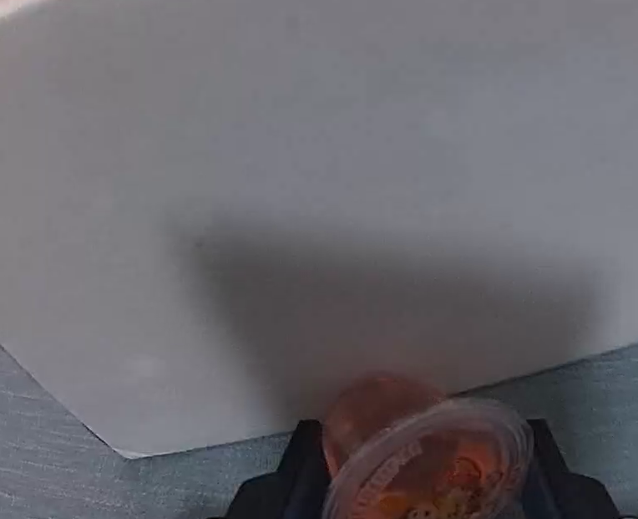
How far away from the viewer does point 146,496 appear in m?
0.124

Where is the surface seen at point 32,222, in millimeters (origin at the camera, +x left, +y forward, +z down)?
(44, 70, -6)

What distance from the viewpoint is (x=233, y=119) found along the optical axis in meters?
0.064

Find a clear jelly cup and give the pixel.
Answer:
(425, 500)

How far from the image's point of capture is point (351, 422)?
4.10 inches

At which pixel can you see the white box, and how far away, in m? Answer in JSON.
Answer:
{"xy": [400, 140], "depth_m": 0.069}

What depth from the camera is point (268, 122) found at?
6.5 centimetres

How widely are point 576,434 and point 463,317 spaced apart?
0.052m

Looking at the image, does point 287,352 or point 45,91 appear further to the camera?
point 287,352

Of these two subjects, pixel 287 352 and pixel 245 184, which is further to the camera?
pixel 287 352

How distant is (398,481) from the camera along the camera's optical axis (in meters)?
0.094

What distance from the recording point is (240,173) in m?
0.070

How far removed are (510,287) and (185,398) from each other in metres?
0.074

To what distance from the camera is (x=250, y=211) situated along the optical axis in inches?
2.97

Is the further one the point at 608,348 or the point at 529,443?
the point at 608,348

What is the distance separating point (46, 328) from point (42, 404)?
3.24 inches

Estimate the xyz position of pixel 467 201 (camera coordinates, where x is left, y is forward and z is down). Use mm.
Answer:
(-23, 79, -9)

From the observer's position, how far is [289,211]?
0.076 m

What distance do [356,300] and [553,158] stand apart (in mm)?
43
